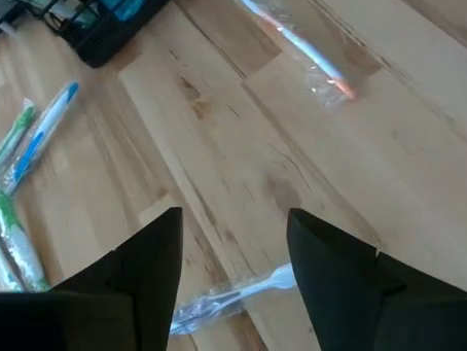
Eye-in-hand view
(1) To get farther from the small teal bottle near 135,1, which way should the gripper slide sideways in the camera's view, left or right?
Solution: right
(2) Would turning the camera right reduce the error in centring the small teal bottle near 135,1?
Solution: no
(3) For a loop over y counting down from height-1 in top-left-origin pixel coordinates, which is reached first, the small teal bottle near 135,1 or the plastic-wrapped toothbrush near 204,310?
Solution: the plastic-wrapped toothbrush
